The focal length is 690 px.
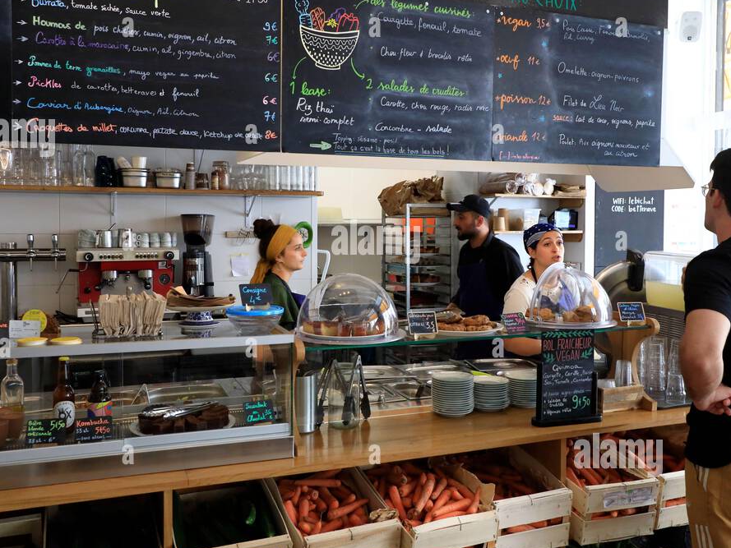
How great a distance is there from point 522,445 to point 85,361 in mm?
1741

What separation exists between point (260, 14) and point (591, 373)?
1942 millimetres

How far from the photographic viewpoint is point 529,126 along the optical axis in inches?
128

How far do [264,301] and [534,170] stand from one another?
1.56 m

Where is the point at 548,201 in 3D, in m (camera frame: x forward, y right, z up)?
(7.35, 1.95, 0.77)

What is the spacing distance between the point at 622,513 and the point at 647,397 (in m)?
0.55

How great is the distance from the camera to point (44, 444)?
207cm

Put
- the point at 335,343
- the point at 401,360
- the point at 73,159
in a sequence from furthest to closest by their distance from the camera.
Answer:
the point at 73,159, the point at 401,360, the point at 335,343

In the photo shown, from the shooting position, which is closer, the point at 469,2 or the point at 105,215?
the point at 469,2

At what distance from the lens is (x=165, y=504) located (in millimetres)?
2077

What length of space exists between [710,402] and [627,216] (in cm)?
511

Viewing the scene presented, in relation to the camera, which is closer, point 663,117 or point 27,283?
point 27,283

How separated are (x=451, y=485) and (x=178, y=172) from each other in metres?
4.05

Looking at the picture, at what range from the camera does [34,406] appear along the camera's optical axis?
2188mm

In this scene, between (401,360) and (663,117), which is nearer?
(401,360)

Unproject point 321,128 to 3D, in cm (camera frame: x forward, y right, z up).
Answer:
(290, -18, 61)

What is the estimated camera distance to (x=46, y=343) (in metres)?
2.04

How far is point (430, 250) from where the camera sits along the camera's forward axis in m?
7.71

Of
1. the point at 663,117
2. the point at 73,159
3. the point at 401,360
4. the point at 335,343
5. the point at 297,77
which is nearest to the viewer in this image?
the point at 335,343

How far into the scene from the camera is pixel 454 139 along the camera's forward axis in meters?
3.13

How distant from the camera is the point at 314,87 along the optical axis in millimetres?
2868

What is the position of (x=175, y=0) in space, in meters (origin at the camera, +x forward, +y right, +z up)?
(2.64, -0.72, 1.03)

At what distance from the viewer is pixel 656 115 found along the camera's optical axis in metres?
3.56
